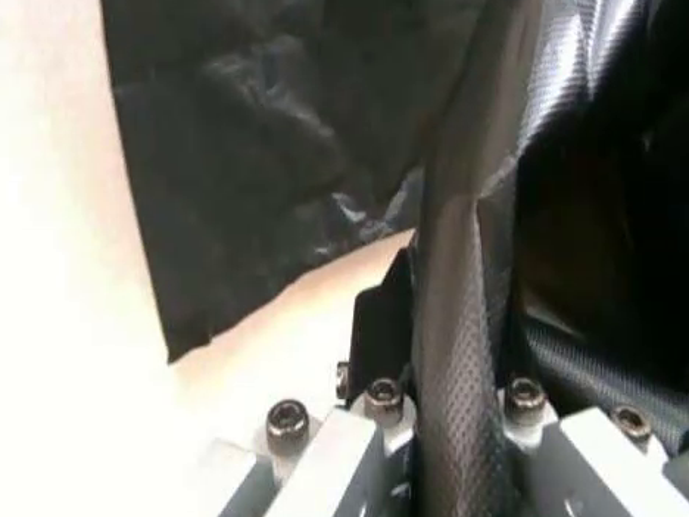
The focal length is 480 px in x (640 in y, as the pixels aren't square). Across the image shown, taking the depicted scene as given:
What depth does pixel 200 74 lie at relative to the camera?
26.0 cm

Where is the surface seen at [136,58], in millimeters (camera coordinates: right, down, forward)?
(-96, -69, 232)

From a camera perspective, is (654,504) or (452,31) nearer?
(654,504)

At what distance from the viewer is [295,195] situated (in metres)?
0.329

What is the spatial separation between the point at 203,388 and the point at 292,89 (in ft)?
0.597

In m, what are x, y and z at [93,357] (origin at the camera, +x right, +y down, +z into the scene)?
(-0.166, 0.049, 0.330)

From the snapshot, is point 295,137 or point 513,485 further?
point 295,137

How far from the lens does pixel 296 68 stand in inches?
12.03

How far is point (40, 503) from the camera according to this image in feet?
1.122

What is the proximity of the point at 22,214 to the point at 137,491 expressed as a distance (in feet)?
0.577

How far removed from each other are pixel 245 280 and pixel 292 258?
40 mm

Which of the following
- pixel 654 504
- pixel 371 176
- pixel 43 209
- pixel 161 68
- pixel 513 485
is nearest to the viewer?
pixel 654 504

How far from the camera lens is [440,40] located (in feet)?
1.143

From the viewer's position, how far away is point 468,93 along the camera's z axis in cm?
10.4

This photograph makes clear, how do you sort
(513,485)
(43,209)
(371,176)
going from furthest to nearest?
(371,176) > (43,209) > (513,485)

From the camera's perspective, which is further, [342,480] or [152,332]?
[152,332]

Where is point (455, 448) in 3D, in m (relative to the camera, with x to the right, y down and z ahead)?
(0.019, 0.025, 0.081)

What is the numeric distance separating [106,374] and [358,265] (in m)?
0.193

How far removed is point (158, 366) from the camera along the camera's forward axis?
0.349 m

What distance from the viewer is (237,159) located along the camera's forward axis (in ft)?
0.950

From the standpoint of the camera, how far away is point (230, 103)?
27.7 centimetres

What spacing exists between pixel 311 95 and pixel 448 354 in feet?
0.829

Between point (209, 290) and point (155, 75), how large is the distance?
0.098 meters
